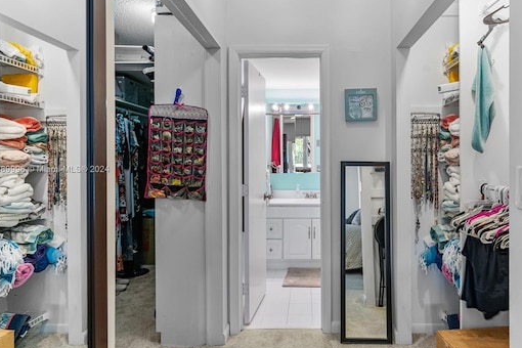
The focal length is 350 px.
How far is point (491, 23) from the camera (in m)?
1.956
